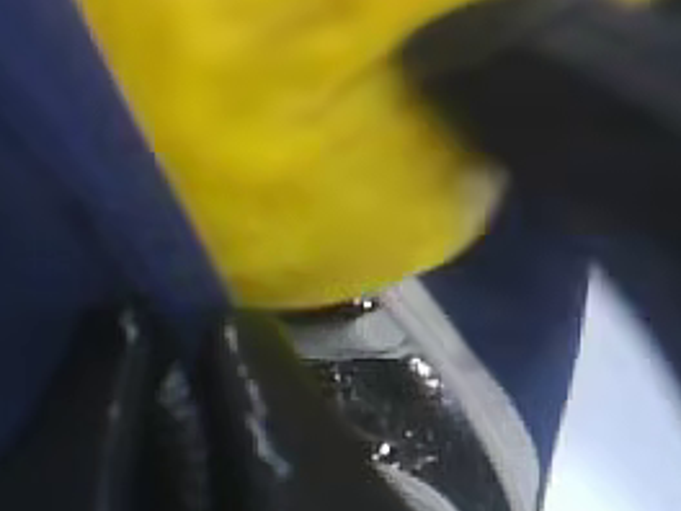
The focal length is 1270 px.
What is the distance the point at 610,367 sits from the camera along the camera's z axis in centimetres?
48.1

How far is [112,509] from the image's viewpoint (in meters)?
0.09

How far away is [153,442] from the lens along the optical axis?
105mm

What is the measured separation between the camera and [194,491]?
10.6 cm

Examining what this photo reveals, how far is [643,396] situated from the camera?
491 millimetres

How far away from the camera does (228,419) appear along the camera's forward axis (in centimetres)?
9.9

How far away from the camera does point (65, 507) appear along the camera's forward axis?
86 millimetres

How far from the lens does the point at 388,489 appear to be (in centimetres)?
9.1

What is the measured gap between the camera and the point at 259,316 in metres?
0.12
